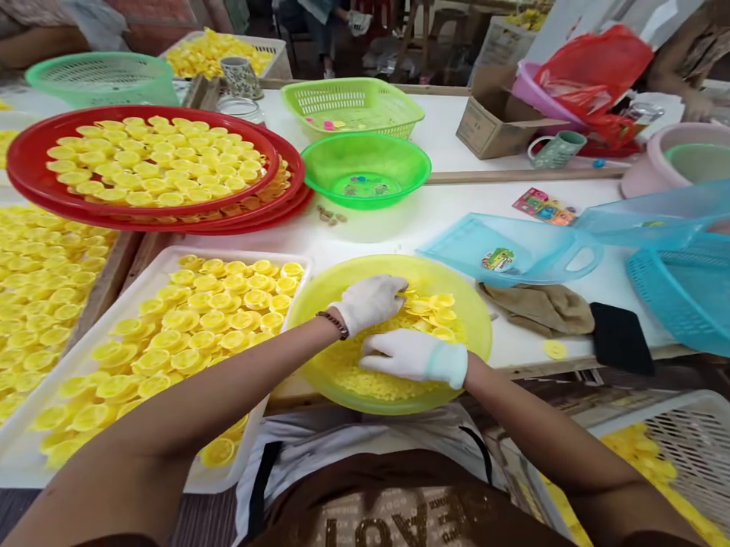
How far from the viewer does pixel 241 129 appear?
1.647ft

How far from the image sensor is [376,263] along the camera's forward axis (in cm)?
41.0

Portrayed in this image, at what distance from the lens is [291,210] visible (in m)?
0.525

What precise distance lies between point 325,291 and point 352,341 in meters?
0.109

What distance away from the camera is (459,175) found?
0.634 m

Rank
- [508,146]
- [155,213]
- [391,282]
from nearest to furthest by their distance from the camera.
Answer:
[391,282] → [155,213] → [508,146]

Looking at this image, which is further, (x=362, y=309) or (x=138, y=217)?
(x=138, y=217)

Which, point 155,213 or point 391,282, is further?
point 155,213

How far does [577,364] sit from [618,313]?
0.184 meters

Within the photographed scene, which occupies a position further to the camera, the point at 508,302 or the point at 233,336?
the point at 508,302

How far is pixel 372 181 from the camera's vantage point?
0.629 metres

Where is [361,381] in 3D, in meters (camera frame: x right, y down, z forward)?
(-0.004, 0.185, 0.327)

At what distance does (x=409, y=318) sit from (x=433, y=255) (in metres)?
0.188

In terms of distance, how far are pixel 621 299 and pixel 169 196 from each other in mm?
850

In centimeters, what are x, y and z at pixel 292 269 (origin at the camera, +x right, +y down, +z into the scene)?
(-12.3, -1.0, 44.5)

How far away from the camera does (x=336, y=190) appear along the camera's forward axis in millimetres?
621

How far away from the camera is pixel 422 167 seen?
52.7cm

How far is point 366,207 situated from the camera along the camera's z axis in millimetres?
519

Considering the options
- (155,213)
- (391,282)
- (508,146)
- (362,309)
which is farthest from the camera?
(508,146)

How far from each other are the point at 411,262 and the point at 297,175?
32.3 centimetres

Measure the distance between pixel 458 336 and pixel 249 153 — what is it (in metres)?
0.567

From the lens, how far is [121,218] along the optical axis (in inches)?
16.94

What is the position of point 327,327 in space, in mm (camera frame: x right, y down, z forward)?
(-41, 81, 287)
